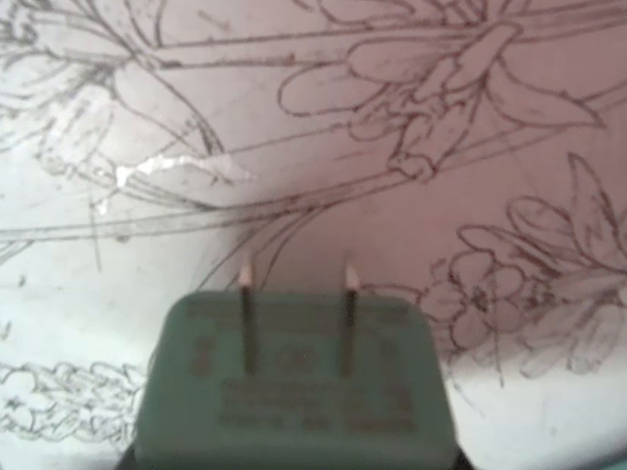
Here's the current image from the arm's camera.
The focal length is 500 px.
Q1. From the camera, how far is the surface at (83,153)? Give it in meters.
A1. Somewhere near 0.082 m.

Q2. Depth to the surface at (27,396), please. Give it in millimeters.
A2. That's 118 mm.

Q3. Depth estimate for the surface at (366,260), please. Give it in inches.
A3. About 3.7 in from the camera.

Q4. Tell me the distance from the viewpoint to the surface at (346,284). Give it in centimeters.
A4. It's roughly 9.5 cm from the lens.

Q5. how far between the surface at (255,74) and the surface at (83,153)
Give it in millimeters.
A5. That's roughly 32 mm.

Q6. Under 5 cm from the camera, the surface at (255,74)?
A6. no

